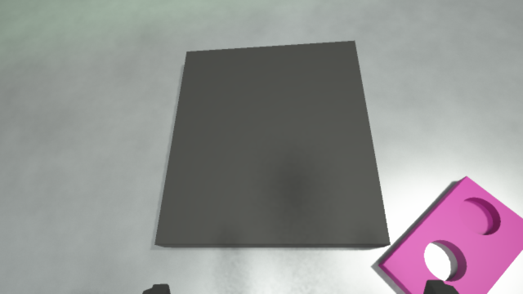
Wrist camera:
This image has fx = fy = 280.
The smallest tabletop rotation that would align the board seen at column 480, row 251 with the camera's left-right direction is 40 degrees.
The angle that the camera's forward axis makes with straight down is 26 degrees.
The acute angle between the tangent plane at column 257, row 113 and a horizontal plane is 0 degrees.
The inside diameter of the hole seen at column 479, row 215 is 2.9 centimeters.
